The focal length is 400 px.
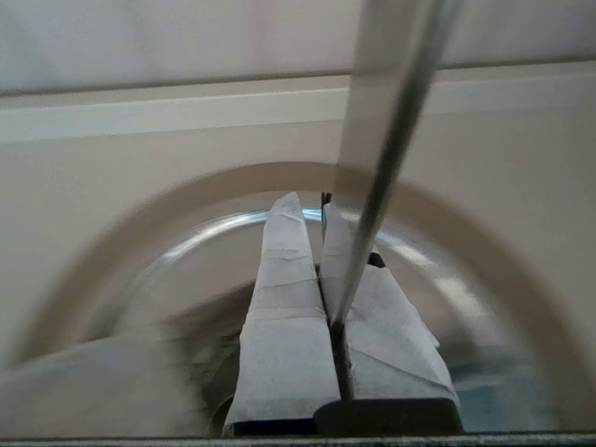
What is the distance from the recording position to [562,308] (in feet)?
0.768

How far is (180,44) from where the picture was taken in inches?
11.09

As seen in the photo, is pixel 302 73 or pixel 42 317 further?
pixel 302 73

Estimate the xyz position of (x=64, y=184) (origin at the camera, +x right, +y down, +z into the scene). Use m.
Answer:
(-0.163, -0.028, 0.272)

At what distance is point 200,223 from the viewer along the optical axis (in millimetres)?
245

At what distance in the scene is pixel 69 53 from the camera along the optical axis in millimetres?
277

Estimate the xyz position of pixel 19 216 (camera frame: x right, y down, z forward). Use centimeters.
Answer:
(-18.6, -0.5, 25.8)

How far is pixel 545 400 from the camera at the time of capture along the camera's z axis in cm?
20.5

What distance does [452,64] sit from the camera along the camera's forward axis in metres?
0.321

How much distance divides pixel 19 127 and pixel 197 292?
193mm

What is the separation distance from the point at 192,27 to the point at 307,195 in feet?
0.465

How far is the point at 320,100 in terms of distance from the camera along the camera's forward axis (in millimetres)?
298

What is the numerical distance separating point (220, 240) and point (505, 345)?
6.76 inches

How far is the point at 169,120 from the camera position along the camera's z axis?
29.4 cm

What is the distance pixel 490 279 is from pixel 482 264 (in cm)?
1.1

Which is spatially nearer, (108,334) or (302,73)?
(108,334)
